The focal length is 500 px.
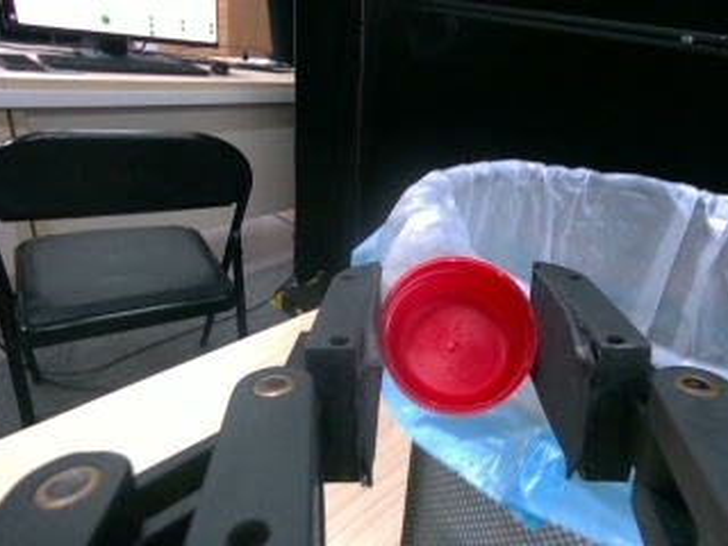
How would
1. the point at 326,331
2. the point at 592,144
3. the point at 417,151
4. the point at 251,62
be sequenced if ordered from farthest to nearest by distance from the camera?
1. the point at 251,62
2. the point at 417,151
3. the point at 592,144
4. the point at 326,331

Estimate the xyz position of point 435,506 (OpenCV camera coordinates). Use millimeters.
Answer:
(36, 115, 240)

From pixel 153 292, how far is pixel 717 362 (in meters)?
1.02

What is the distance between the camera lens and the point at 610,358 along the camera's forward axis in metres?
0.07

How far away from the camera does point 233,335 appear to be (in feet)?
5.37

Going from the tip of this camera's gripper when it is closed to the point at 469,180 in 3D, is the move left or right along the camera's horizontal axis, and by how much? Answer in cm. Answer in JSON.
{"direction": "right", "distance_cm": 3.8}

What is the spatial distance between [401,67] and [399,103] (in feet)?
0.38

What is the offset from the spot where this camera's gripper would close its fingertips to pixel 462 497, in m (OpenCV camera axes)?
(0.023, 0.090, 0.100)

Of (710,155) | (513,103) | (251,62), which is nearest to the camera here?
(710,155)

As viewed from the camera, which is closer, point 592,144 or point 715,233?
point 715,233

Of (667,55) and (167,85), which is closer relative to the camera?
(667,55)

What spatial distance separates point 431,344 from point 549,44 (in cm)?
141.7

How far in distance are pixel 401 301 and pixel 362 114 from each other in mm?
1630

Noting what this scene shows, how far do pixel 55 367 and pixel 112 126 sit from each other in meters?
0.68

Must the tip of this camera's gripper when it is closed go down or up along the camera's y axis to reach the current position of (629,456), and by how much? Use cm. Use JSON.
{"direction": "down", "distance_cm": 2.1}

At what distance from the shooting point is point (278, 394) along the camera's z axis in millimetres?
69

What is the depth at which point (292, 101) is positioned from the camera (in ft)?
6.01

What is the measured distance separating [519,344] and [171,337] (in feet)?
5.34

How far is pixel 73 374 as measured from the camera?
4.609ft

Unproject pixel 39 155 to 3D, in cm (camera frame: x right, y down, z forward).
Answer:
(-49.6, -18.0, 80.5)

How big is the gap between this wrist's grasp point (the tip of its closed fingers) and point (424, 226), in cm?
8.5

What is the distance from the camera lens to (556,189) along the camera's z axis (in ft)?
1.00

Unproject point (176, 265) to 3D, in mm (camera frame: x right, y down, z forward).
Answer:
(-426, -18, 1175)

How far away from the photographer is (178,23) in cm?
173.1

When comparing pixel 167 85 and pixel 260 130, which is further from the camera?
pixel 260 130

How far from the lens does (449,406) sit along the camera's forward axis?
92 mm

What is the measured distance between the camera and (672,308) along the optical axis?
1.012ft
